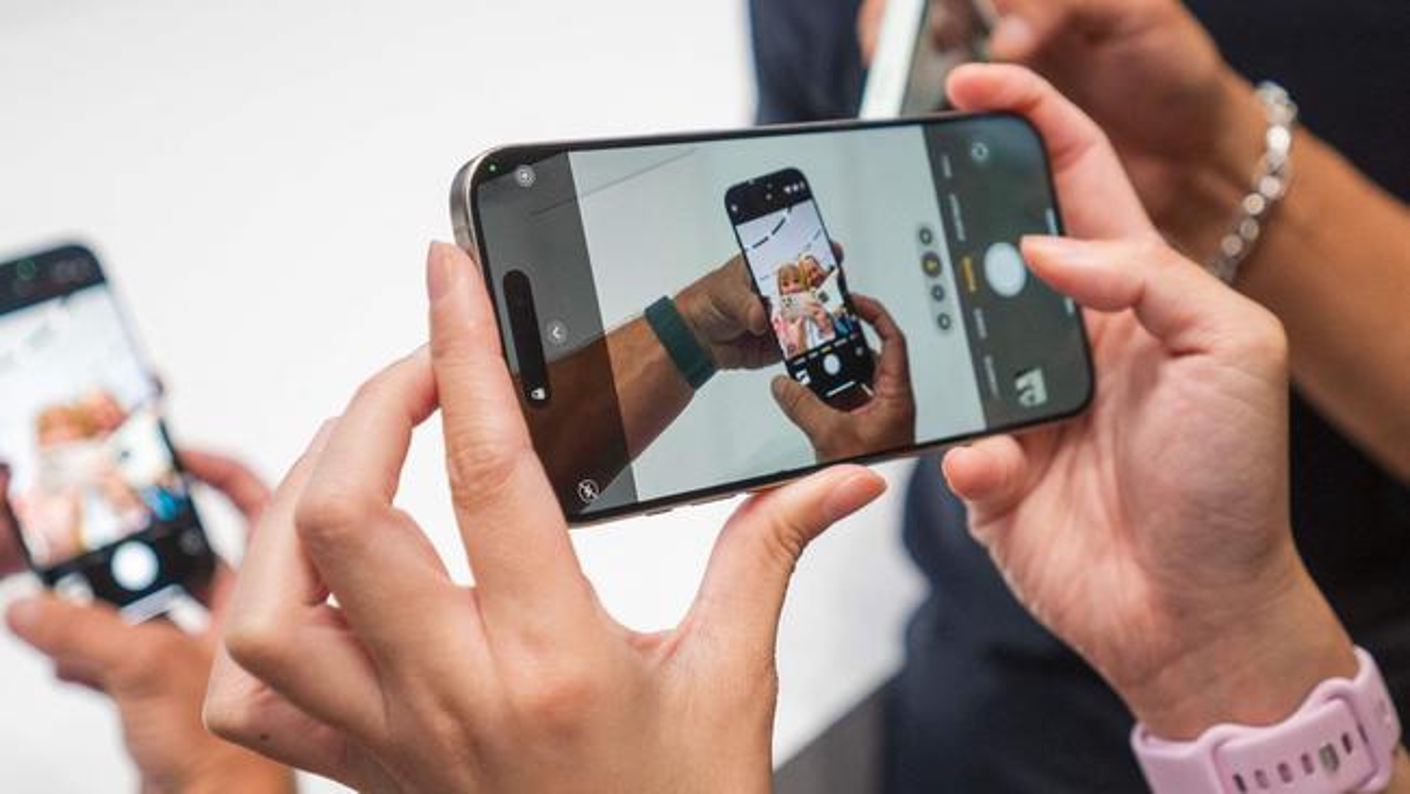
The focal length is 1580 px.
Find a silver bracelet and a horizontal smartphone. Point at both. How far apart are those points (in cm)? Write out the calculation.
Silver bracelet: pixel (1263, 183), depth ≈ 49.5 cm
Horizontal smartphone: pixel (768, 302), depth ≈ 41.9 cm
Difference across the image ≈ 16.4 cm
Depth difference = 49.5 − 41.9 = 7.6 cm
Distance = √(difference across the image² + depth difference²) = √(16.4² + 7.6²) = 18.1 cm
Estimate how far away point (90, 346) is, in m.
0.48
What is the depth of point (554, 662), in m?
0.34
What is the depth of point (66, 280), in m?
0.48
